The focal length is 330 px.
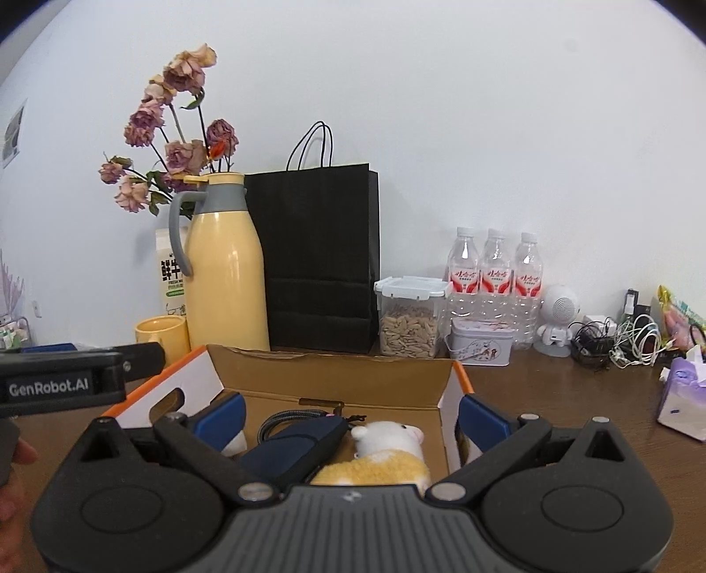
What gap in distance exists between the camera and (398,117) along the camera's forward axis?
0.563m

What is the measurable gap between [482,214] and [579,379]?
35.6 cm

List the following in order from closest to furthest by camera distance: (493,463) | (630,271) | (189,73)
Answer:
(493,463)
(189,73)
(630,271)

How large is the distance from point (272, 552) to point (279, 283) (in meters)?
0.579

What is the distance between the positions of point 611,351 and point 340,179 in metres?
0.616

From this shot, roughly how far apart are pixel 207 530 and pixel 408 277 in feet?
1.949

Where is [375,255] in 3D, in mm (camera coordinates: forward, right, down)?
(572, 38, -111)

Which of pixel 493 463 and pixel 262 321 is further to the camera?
pixel 262 321

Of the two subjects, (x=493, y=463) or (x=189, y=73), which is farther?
(x=189, y=73)

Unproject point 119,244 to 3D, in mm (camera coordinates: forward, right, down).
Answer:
(800, -716, -225)

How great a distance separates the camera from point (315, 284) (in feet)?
1.894

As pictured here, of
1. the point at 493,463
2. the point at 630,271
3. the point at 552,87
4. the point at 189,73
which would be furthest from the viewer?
the point at 630,271

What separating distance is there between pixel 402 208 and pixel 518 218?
9.25 inches

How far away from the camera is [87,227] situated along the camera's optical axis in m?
0.821

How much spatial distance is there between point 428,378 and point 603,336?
1.390ft

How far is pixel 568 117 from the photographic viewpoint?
18.73 inches

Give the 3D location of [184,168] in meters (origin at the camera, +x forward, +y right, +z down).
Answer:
(0.472, -0.294, -0.261)

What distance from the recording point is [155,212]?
1.795 feet

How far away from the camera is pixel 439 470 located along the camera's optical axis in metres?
0.290

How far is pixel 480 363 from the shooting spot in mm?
524

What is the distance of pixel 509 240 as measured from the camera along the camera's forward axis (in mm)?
583

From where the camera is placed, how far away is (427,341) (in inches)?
20.97

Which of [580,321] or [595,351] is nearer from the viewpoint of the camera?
[595,351]
